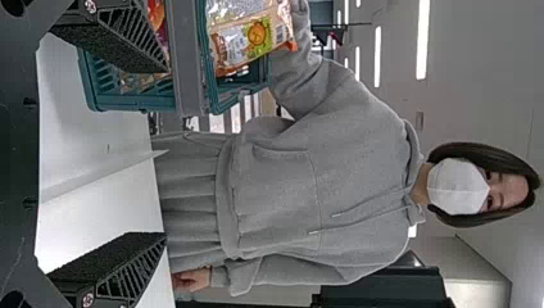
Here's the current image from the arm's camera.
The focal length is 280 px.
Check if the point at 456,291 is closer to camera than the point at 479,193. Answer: no
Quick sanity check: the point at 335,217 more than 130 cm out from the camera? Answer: no
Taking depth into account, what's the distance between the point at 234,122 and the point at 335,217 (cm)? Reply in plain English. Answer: approx 371 cm
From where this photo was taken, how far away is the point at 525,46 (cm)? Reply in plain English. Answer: 207 cm.
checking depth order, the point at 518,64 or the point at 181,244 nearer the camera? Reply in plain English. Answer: Going with the point at 181,244.
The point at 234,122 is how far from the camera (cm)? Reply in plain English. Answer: Around 425 cm.
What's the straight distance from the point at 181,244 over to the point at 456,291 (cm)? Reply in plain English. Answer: I'd say 252 cm.
